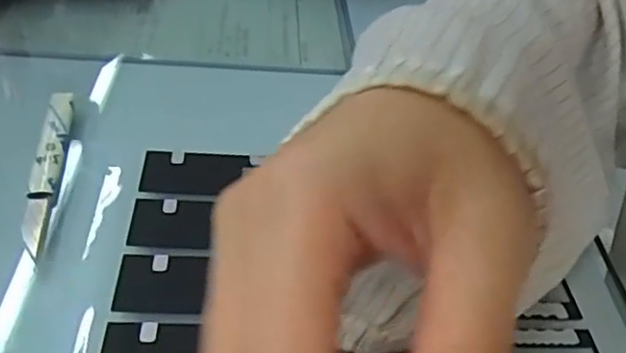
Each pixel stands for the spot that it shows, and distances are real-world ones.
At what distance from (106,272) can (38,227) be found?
0.117ft

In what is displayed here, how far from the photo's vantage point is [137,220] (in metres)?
0.271

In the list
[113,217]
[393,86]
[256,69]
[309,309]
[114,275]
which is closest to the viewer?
[309,309]

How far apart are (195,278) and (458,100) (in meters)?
0.138

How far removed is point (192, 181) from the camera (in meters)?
0.295

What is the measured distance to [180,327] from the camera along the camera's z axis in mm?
231

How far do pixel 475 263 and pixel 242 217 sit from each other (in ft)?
0.171

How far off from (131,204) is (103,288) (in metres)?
0.047

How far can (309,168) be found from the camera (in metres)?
0.138

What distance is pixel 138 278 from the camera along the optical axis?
24.7cm

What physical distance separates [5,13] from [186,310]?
26.4 cm

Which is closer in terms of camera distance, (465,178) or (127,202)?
(465,178)

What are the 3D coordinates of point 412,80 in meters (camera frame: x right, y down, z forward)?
(0.024, -0.023, 0.156)

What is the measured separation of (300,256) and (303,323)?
0.013 metres

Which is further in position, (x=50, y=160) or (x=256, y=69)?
(x=256, y=69)

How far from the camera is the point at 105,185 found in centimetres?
29.1

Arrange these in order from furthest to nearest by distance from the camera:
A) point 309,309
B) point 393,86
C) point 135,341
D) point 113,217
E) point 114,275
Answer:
point 113,217 > point 114,275 > point 135,341 > point 393,86 > point 309,309

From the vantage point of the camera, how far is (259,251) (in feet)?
0.451

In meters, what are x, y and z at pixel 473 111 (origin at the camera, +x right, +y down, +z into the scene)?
(0.037, -0.015, 0.150)

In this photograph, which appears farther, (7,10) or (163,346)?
(7,10)

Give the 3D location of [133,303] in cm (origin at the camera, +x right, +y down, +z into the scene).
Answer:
(-6.6, 4.7, 23.8)

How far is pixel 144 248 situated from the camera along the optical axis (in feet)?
0.844

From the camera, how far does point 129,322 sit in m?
0.230
